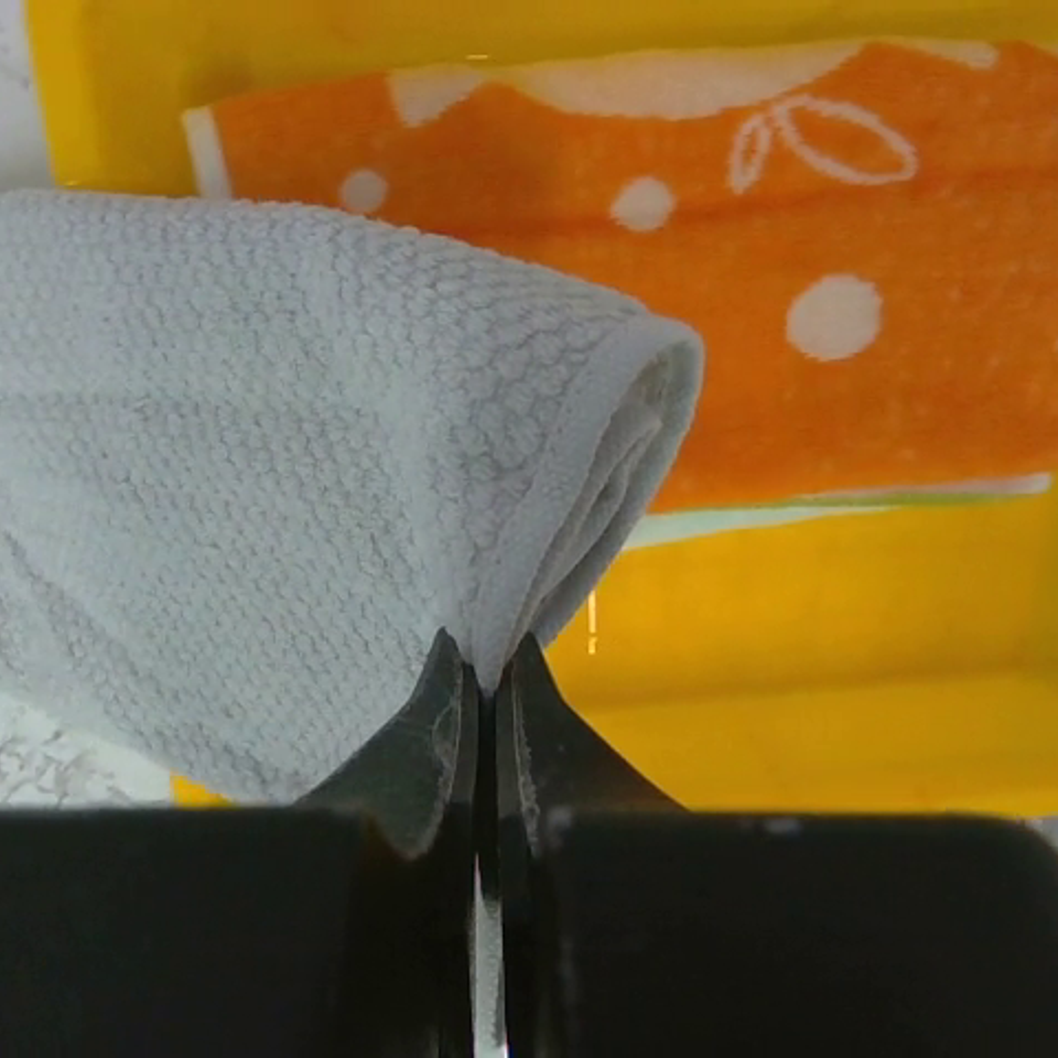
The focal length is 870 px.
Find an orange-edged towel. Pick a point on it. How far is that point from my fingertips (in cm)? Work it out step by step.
Where the fingertips would meet: pixel (489, 651), depth: about 14.9 cm
Orange-edged towel: pixel (904, 232), depth: about 23.0 cm
Forward = object depth - fingertip depth = 23.0 - 14.9 = 8.1 cm
Right of the fingertips: about 11.0 cm
Down from the fingertips: about -10.1 cm
Straight-line distance = sqrt(forward^2 + right^2 + down^2) = sqrt(8.1^2 + 11.0^2 + (-10.1)^2) = 17.0 cm
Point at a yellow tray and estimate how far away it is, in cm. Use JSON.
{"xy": [1001, 655], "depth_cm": 32.4}
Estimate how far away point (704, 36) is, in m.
0.237
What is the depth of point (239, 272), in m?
0.163
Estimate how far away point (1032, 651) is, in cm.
32.4
